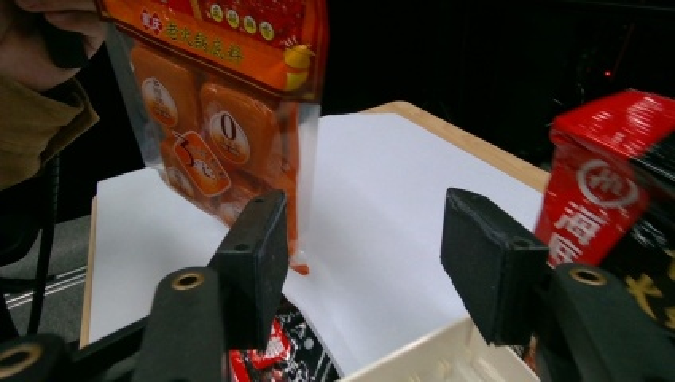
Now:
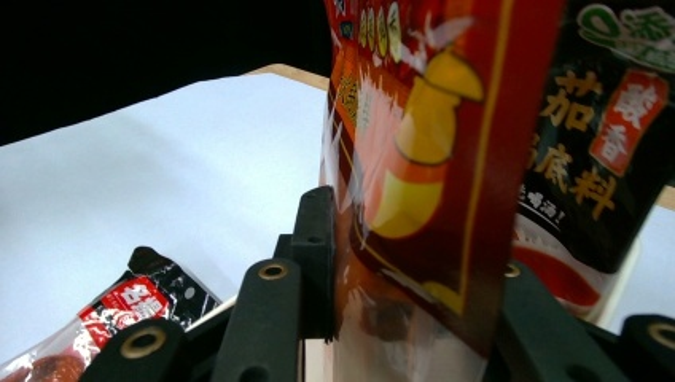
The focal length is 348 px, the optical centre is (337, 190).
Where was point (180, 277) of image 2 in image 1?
[301, 326]
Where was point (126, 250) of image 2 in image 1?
hidden
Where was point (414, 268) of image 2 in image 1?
on the gripper
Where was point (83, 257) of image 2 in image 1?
hidden
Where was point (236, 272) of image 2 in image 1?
[347, 329]
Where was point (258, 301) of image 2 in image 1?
on the gripper
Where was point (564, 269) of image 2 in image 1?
out of view
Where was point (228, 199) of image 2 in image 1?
[346, 249]
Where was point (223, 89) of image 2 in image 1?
[350, 127]
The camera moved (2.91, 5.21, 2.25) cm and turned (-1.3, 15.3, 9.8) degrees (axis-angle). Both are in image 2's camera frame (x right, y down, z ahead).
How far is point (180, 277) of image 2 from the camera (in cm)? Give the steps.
Match in image 1: (301, 326)
Lens distortion: small
Corrected for the turn = (301, 326) rotated by (1.3, -15.3, -9.8) degrees = (228, 337)
Shift in y = 337 - 277 = 60 px
Pixels from centre = 337 - 190 = 147 px
Depth = (focal length * move down - pixels from centre * move ahead) / shift = (348 * 5.21 - 147 * 2.25) / 60 = (1813.08 - 330.75) / 60 = 1482.33 / 60 = 24.7 cm
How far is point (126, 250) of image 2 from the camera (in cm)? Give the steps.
Match in image 1: hidden, so can't triangulate
Depth ~ 29.6 cm
